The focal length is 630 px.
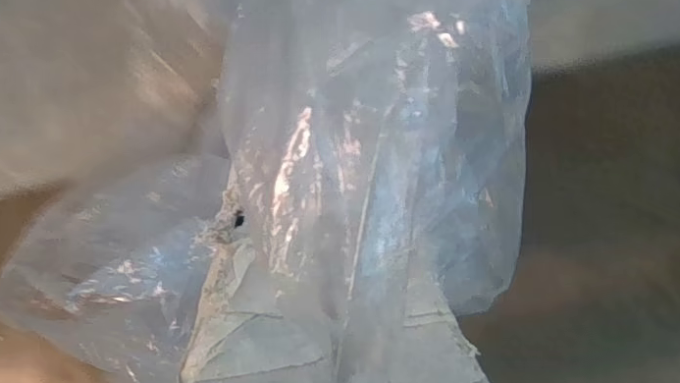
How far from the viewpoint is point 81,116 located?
0.87 metres

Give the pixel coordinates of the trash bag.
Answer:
(377, 118)

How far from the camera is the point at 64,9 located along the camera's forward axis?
907 mm

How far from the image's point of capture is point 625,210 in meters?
0.81

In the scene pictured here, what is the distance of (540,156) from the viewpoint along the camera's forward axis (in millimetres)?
826

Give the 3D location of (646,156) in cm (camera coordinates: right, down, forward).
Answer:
(36.5, -4.3, 82.4)

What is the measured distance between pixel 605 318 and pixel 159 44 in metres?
0.68

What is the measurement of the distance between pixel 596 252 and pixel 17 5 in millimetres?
885

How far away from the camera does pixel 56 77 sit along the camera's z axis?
34.78 inches

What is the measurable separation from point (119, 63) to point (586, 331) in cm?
70.4

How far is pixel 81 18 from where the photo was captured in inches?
35.48

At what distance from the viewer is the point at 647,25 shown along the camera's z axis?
0.86 metres

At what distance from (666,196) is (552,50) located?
8.81 inches

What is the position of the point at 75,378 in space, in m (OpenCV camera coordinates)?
(-0.350, 0.247, 0.797)

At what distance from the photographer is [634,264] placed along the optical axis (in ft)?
2.63
